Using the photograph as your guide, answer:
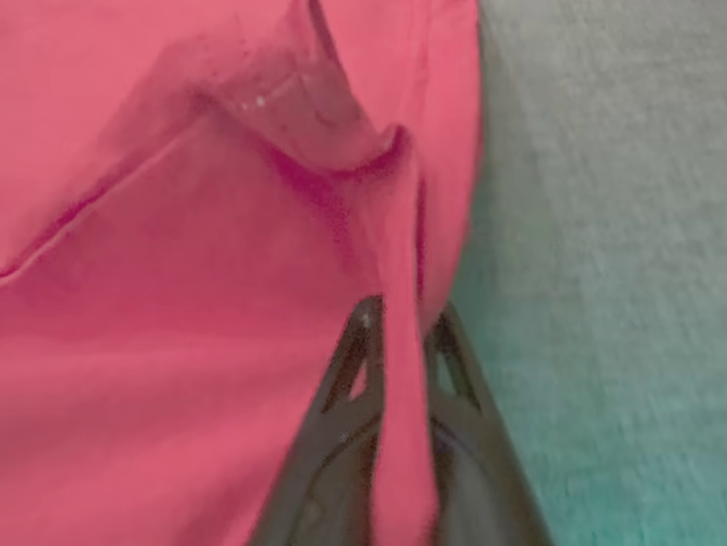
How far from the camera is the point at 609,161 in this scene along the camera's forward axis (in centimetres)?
13.7

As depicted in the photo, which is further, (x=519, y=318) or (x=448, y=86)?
(x=448, y=86)

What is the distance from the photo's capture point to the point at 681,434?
0.106 metres

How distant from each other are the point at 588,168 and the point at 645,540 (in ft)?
0.244

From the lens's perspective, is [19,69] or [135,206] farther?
[19,69]

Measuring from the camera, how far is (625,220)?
12.9 centimetres

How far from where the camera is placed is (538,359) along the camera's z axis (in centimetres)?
11.8

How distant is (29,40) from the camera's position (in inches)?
8.66

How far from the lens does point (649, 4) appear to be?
0.532 feet

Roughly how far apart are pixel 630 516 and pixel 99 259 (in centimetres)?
11.0

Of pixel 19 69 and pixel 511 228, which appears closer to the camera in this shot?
pixel 511 228

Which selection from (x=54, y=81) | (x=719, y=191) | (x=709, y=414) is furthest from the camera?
(x=54, y=81)

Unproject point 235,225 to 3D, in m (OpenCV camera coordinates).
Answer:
(-0.025, -0.009, 0.127)

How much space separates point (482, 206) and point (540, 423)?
0.158ft

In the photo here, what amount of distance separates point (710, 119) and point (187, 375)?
0.399ft

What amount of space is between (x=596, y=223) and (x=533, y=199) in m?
0.014

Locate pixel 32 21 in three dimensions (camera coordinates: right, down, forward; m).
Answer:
(-0.115, -0.087, 0.228)

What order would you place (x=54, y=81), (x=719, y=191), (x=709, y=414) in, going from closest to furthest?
(x=709, y=414), (x=719, y=191), (x=54, y=81)

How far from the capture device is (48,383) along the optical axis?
0.423 ft

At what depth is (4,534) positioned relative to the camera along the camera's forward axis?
11.8 cm

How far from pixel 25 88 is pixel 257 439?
15.1cm

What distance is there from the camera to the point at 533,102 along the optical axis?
15.1 centimetres

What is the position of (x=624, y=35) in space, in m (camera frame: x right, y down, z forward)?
(0.065, -0.059, 0.157)
